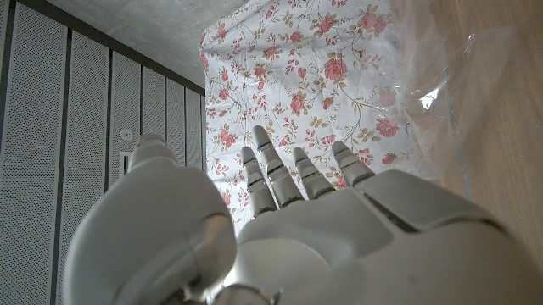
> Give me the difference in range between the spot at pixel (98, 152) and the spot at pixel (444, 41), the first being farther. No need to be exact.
80 cm.
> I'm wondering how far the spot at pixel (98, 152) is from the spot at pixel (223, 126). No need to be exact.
82 cm.
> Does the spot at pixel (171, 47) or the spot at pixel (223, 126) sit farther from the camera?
The spot at pixel (171, 47).
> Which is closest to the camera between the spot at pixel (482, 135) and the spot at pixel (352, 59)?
The spot at pixel (482, 135).
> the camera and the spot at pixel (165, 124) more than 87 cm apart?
Yep.
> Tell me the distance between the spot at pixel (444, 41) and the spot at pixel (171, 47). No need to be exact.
158 cm.
